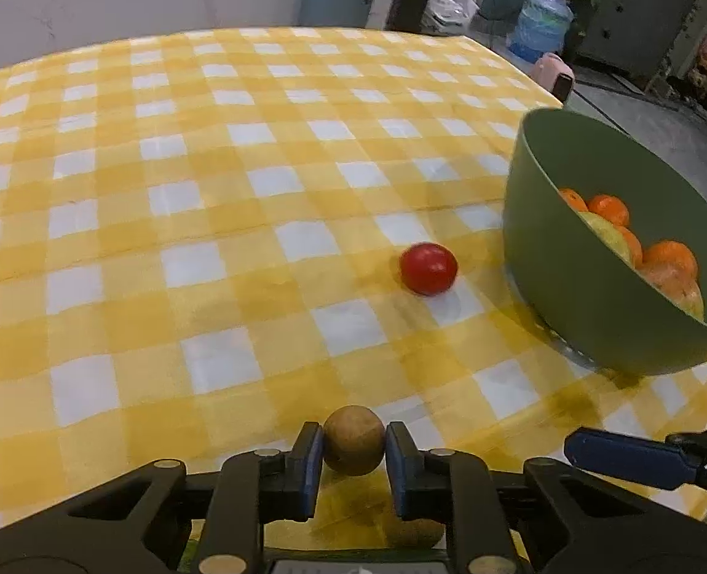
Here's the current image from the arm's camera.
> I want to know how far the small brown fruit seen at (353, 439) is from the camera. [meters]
The estimated depth of the small brown fruit seen at (353, 439) from the camera is 0.140m.
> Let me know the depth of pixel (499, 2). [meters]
In camera coordinates, pixel (499, 2) has a depth of 2.185m.
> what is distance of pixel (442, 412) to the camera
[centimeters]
Looking through the camera, pixel (442, 412) is about 20.4cm away.
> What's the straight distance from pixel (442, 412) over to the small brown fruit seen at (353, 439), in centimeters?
Going straight from pixel (442, 412) to the small brown fruit seen at (353, 439) covers 7.7cm.
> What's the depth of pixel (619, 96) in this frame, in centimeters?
Pixel (619, 96) lies at roughly 237.0cm from the camera.
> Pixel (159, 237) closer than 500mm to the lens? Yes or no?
yes
